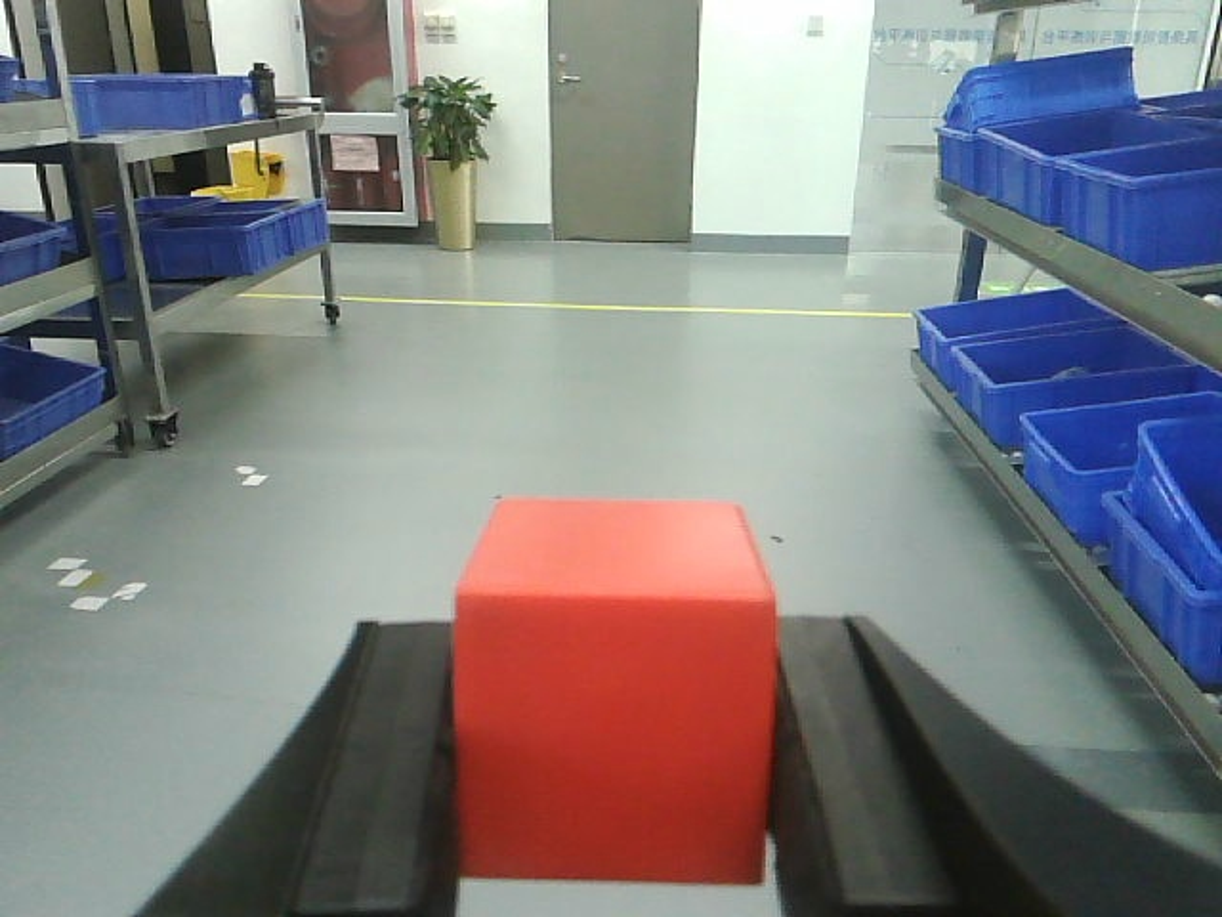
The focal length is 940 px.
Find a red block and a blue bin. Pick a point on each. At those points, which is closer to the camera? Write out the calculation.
Red block: at (617, 621), depth ~ 9.3 cm
Blue bin: at (1066, 478), depth ~ 177.1 cm
Compare the depths: 9.3 < 177.1
Closer to the camera: red block
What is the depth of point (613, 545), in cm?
10.2
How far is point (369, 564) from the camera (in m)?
2.107
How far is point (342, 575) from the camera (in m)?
2.064
